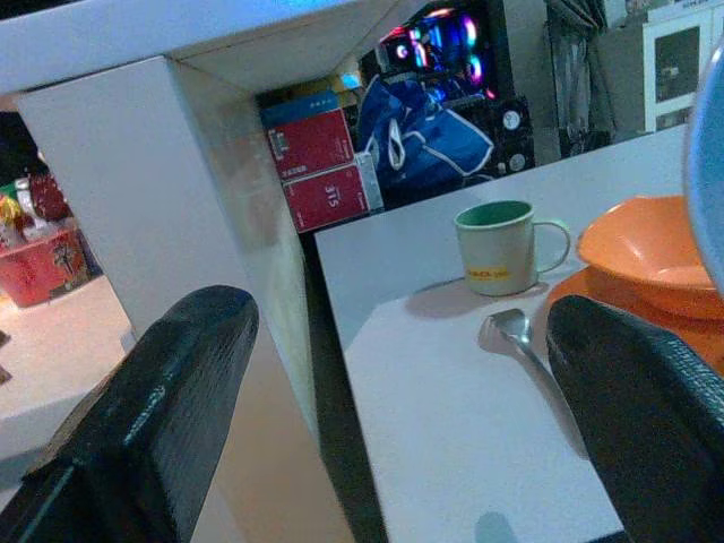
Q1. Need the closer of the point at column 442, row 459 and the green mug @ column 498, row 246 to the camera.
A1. the point at column 442, row 459

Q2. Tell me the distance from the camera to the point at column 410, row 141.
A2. 96.4 cm

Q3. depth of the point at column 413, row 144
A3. 96.6 cm

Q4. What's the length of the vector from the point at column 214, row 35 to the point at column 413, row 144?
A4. 73.2 cm

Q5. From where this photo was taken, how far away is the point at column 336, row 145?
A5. 88.5 cm

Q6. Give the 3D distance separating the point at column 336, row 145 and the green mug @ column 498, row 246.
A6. 51.6 cm

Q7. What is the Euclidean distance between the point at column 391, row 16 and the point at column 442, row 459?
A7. 33.7 cm

